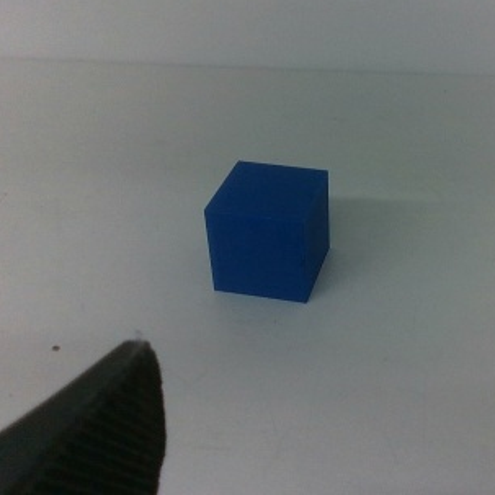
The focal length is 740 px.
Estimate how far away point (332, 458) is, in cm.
31.0
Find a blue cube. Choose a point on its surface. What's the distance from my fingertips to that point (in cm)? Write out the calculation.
Where the fingertips would meet: pixel (391, 396), depth ≈ 11.9 cm
Blue cube: pixel (267, 231), depth ≈ 35.6 cm
Forward = object depth - fingertip depth = 35.6 - 11.9 = 23.7 cm
Right of the fingertips ≈ -4.7 cm
Down from the fingertips ≈ -1.6 cm
Distance = √(forward² + right² + down²) = √(23.7² + (-4.7)² + (-1.6)²) = 24.2 cm
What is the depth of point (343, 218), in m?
0.453
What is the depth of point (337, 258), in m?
0.418
